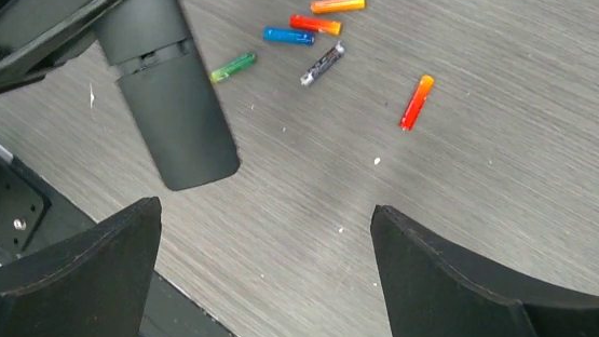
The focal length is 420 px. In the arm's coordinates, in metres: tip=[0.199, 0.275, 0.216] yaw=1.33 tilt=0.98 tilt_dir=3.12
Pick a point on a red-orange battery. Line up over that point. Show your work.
Red-orange battery: pixel (425, 84)
Going straight down, the gripper lands at: (345, 199)
Gap right in the image ~ 0.061 m
Gap up in the image ~ 0.086 m
Image right, in the arm's axes = (cos(yaw), sin(yaw)) = (cos(1.33), sin(1.33)) = (0.238, 0.971)
Image up, in the arm's axes = (-sin(yaw), cos(yaw)) = (-0.971, 0.238)
Move = gap right * image right + gap up * image up = 0.061 * (0.238, 0.971) + 0.086 * (-0.971, 0.238) = (-0.069, 0.080) m
Target = tip + move = (0.199, 0.275) + (-0.069, 0.080) = (0.130, 0.355) m
Length of the move = sqrt((-0.069)**2 + 0.080**2) = 0.106 m
Lined up before moving (within 0.02 m)? 0.106 >= 0.02, so no
